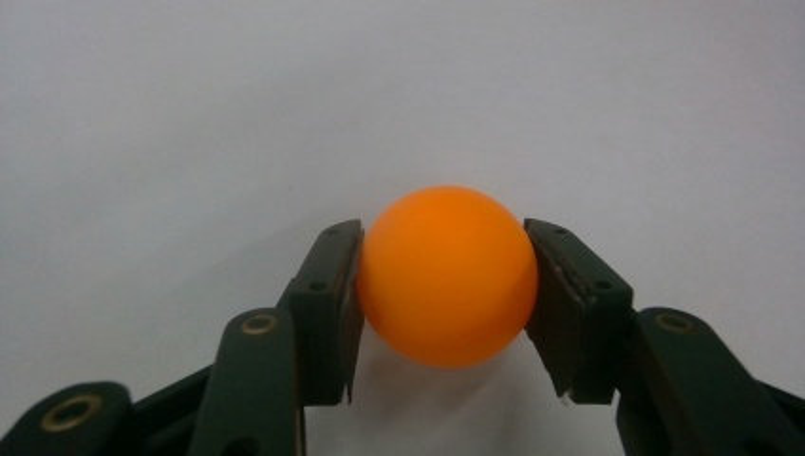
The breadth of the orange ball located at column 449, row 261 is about 4 centimetres.
